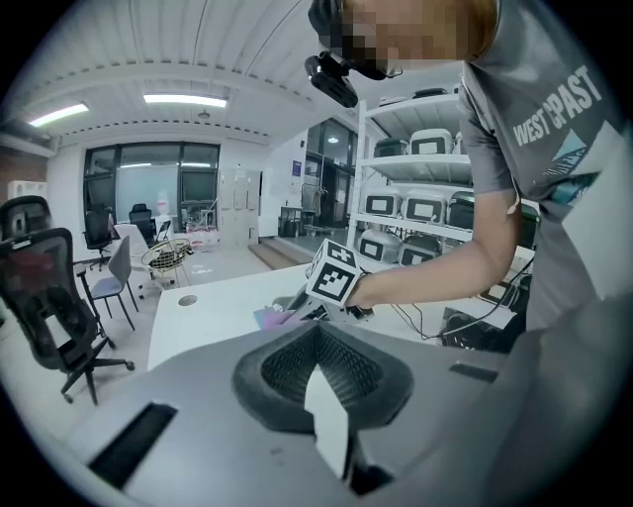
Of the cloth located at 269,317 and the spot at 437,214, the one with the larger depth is the spot at 437,214.
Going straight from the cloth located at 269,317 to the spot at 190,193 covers 4059 mm.
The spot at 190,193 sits 2754 mm from the camera.
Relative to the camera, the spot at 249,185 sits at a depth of 3030 mm.
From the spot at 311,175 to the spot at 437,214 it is 4730 mm.
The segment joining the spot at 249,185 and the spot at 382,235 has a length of 3093 mm.
